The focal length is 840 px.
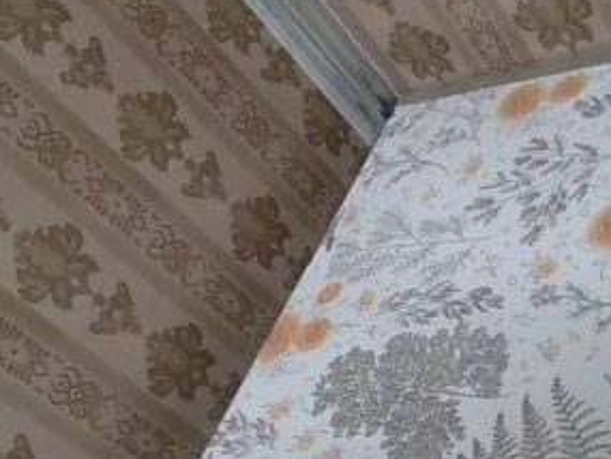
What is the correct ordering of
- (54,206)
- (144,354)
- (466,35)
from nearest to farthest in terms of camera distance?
1. (54,206)
2. (144,354)
3. (466,35)

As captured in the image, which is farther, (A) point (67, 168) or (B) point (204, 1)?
(B) point (204, 1)

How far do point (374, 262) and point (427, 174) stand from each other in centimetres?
8.9

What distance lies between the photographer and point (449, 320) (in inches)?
21.75

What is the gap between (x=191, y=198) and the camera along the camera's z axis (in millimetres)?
728

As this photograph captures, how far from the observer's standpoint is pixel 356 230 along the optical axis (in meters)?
0.696

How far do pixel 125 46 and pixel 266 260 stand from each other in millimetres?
225

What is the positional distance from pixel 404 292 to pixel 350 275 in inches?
2.66

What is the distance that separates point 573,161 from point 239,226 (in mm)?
307

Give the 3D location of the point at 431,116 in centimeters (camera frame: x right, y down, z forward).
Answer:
(11.1, -9.7, 73.8)

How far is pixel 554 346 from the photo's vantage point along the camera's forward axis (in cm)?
48.1

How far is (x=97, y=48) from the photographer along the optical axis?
2.223ft

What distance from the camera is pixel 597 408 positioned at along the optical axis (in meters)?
0.434

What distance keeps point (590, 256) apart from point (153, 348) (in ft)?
1.197

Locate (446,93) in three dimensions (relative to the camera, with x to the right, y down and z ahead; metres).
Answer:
(0.129, -0.123, 0.773)

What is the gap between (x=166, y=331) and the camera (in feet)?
2.314

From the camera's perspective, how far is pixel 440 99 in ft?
2.447

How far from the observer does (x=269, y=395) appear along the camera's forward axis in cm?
62.7

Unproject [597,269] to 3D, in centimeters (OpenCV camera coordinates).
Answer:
(17.5, 2.4, 49.9)

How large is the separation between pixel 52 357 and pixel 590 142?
0.426m

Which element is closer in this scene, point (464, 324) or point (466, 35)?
point (464, 324)

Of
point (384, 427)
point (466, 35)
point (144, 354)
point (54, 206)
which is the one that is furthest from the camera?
point (466, 35)
